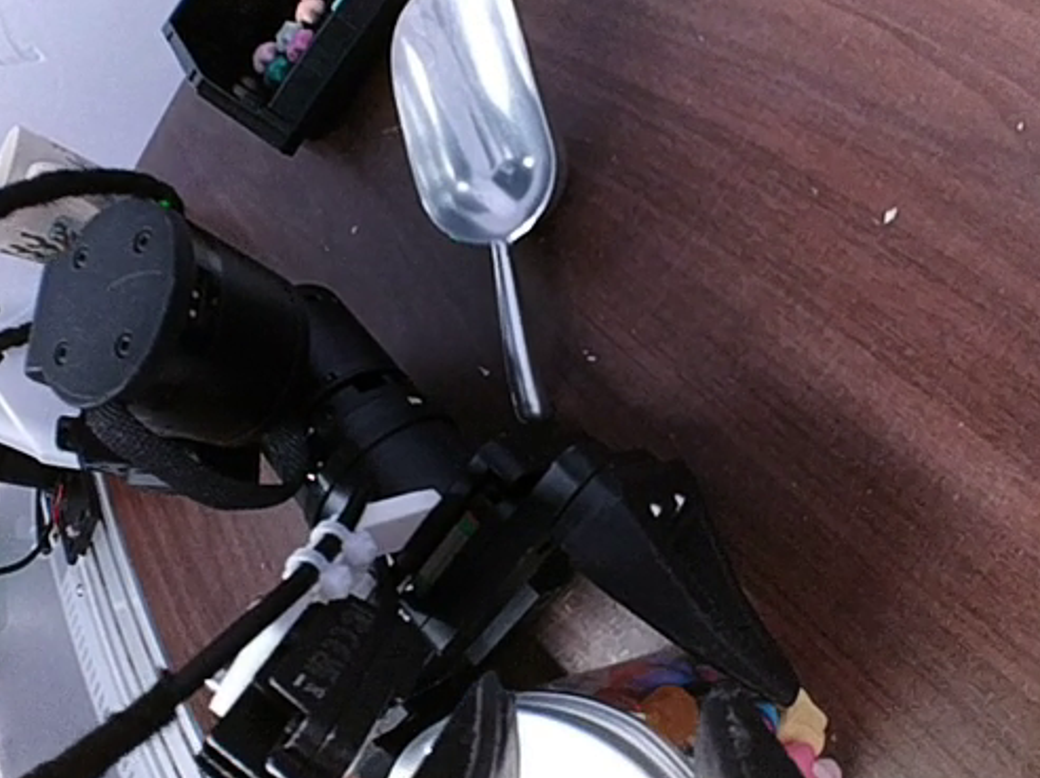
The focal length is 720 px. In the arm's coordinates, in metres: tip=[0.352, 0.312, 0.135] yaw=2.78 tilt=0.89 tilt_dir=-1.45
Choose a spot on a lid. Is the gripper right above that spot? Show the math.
Lid: at (598, 774)
Going straight down, the gripper lands at: (809, 635)
Offset right in the picture ≈ -0.017 m
Offset up in the picture ≈ -0.018 m
Picture right, in the arm's axes = (cos(yaw), sin(yaw)) = (cos(2.78), sin(2.78)) = (-0.935, 0.354)
Picture up, in the arm's axes = (-sin(yaw), cos(yaw)) = (-0.354, -0.935)
Move = offset right * picture right + offset up * picture up = -0.017 * (-0.935, 0.354) + (-0.018) * (-0.354, -0.935) = (0.022, 0.011) m
Goal = tip + move = (0.352, 0.312) + (0.022, 0.011) = (0.374, 0.323) m
Distance to move = sqrt(0.022^2 + 0.011^2) = 0.025 m
Lined up (within 0.02 m)? 0.025 >= 0.02, so no
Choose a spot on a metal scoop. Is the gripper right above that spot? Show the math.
Metal scoop: at (471, 112)
Going straight down, the gripper lands at: (809, 635)
Offset right in the picture ≈ -0.098 m
Offset up in the picture ≈ 0.189 m
Picture right, in the arm's axes = (cos(yaw), sin(yaw)) = (cos(2.78), sin(2.78)) = (-0.935, 0.354)
Picture up, in the arm's axes = (-sin(yaw), cos(yaw)) = (-0.354, -0.935)
Move = offset right * picture right + offset up * picture up = -0.098 * (-0.935, 0.354) + 0.189 * (-0.354, -0.935) = (0.025, -0.211) m
Goal = tip + move = (0.352, 0.312) + (0.025, -0.211) = (0.377, 0.101) m
Distance to move = sqrt(0.025^2 + (-0.211)^2) = 0.212 m
Lined up (within 0.02 m)? 0.212 >= 0.02, so no
